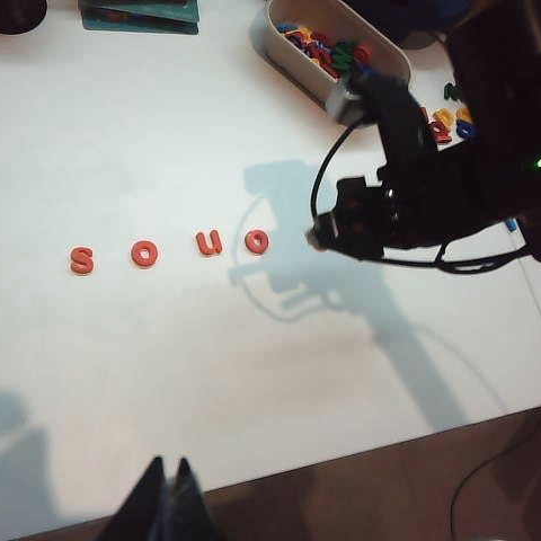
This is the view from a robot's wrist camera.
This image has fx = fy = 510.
Euclidean distance, fingertips → the orange-red letter at (201, 237)? [centimeters] approximately 41.3 centimeters
